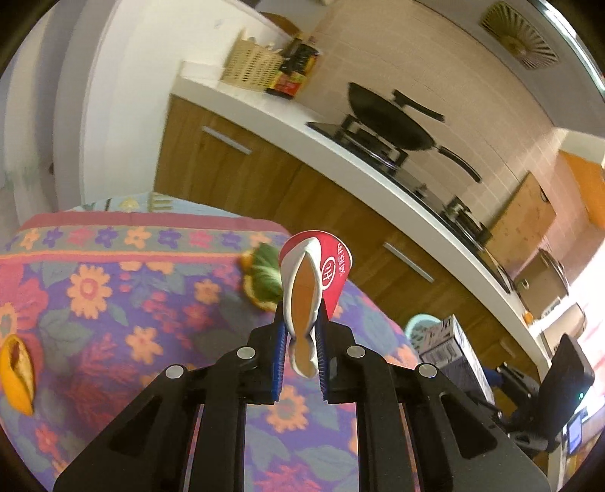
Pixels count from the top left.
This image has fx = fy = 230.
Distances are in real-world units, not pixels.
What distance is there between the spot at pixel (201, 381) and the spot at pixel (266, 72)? ~789mm.
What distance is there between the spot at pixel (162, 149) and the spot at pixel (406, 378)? ~710mm.
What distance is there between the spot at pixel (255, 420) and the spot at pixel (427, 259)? ~439mm.
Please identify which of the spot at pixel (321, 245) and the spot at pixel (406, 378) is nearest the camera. The spot at pixel (406, 378).
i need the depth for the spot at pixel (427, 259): ~444mm.
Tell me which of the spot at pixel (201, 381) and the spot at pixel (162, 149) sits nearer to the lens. The spot at pixel (201, 381).
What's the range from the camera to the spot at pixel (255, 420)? ~148mm.
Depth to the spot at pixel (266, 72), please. ~568mm.
